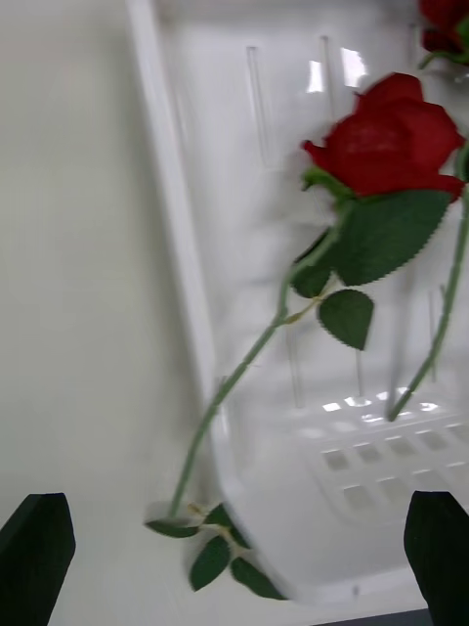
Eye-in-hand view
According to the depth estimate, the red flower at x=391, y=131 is 200 millimeters from the camera.
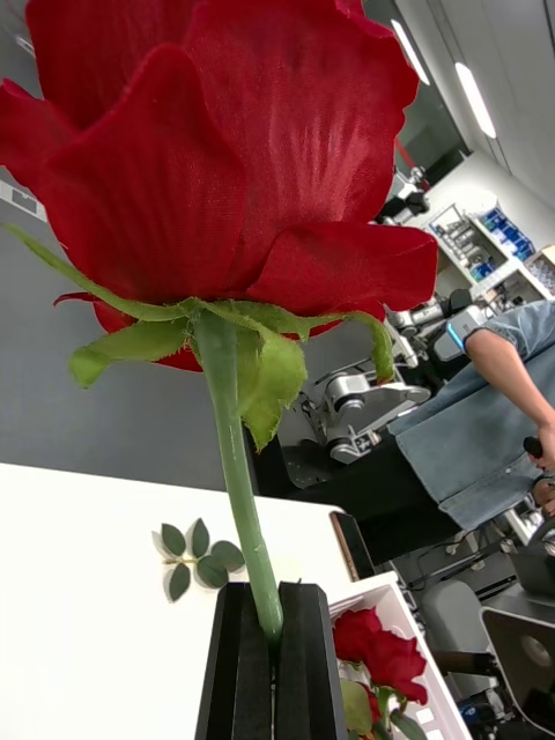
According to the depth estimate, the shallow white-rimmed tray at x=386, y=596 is 695 millimeters from the camera.
